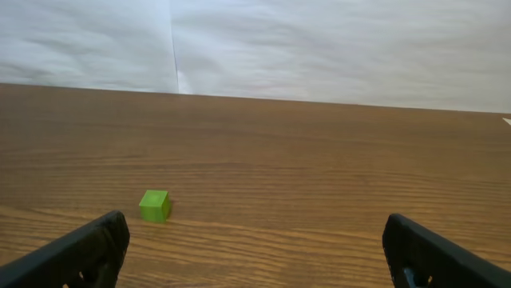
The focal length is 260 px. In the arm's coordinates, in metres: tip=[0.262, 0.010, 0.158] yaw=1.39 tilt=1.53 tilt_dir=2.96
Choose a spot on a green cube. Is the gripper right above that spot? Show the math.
Green cube: pixel (156, 205)
Spot straight below the gripper: below the image
Gap right in the image ≈ -0.112 m
Gap up in the image ≈ 0.153 m
Image right, in the arm's axes = (cos(yaw), sin(yaw)) = (cos(1.39), sin(1.39)) = (0.180, 0.984)
Image up, in the arm's axes = (-sin(yaw), cos(yaw)) = (-0.984, 0.180)
Move = gap right × image right + gap up × image up = -0.112 × (0.180, 0.984) + 0.153 × (-0.984, 0.180) = (-0.171, -0.083) m
Goal = tip + move = (0.262, 0.010) + (-0.171, -0.083) = (0.091, -0.073) m
Length of the move = √((-0.171)² + (-0.083)²) = 0.190 m
Lined up (within 0.02 m)? 0.190 ≥ 0.02, so no
